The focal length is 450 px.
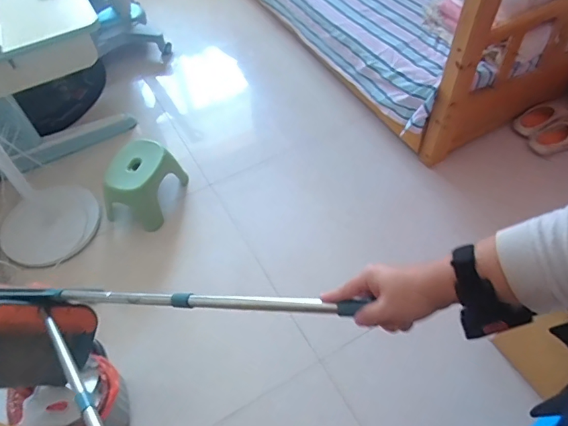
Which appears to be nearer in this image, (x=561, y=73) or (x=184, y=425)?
(x=184, y=425)

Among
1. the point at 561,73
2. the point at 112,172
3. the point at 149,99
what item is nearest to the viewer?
the point at 112,172

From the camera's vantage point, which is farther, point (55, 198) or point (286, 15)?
point (286, 15)

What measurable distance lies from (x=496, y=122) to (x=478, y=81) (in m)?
0.254

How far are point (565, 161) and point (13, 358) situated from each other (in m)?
1.949

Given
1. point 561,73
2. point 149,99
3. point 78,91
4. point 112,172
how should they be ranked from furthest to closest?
point 149,99 > point 78,91 > point 561,73 > point 112,172

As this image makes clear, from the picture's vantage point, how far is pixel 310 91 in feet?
7.764

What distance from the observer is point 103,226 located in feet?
5.508

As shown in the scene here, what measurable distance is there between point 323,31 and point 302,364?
58.19 inches

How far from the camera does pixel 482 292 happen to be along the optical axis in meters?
0.444

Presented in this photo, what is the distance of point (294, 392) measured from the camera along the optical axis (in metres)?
1.301

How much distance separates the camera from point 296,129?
251.4 centimetres

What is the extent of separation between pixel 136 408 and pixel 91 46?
126.4cm

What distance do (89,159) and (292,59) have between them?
4.083ft

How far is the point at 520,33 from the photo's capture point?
1.480 metres

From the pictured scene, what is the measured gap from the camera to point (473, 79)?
154.6 centimetres

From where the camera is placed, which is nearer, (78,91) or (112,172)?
(112,172)

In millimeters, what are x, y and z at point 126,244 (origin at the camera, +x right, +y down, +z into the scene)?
(-578, 116, 1645)

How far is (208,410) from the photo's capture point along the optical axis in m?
1.326

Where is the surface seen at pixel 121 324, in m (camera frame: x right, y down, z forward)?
(-0.467, 0.321, 1.288)

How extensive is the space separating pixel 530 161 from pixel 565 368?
0.917m

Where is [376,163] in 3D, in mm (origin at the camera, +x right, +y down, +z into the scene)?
(397, -215, 1924)

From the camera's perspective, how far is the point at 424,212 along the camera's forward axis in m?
1.807
